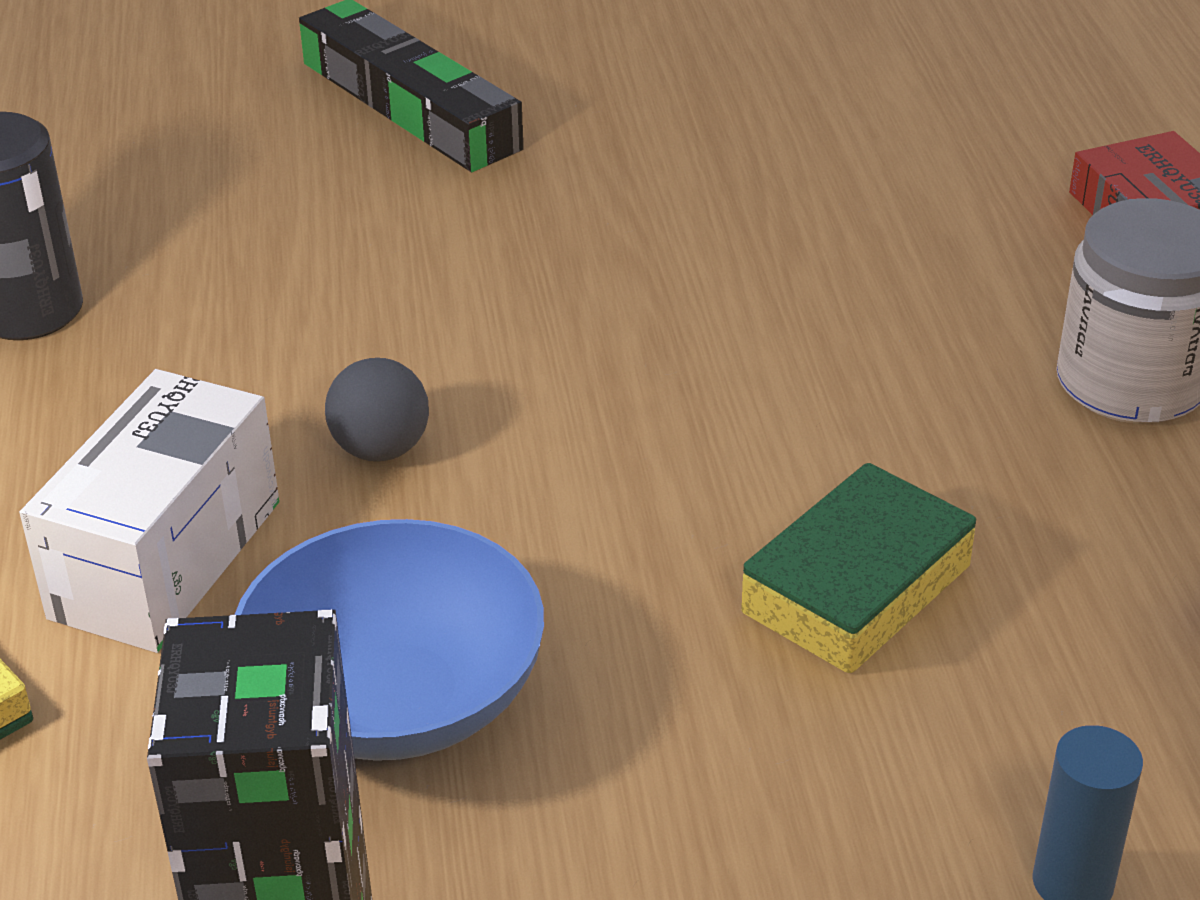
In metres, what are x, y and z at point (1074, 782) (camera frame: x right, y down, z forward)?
(0.195, 0.137, 0.845)

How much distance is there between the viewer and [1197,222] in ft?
3.695

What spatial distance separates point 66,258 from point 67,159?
19.5cm

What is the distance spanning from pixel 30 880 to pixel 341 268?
48.7 cm

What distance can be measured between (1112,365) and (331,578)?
17.39 inches

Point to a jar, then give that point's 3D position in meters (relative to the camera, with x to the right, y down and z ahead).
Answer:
[1135,313], at (0.287, -0.073, 1.102)

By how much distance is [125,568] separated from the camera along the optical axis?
988mm

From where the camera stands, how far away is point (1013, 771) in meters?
0.955

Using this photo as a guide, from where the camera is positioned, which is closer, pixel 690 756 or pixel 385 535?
pixel 690 756

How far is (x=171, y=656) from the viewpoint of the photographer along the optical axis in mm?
749

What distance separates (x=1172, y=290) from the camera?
1.092 meters

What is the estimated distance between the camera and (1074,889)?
0.882 meters

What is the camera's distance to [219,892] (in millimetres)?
760

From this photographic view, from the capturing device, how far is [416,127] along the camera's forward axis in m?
1.396

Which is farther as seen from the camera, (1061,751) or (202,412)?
(202,412)

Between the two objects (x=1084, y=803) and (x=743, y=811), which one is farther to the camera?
(x=743, y=811)

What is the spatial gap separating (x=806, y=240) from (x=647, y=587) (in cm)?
33.6

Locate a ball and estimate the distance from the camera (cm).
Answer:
(376, 409), 109.6 cm

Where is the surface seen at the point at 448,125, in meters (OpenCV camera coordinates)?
(-0.100, -0.215, 1.362)
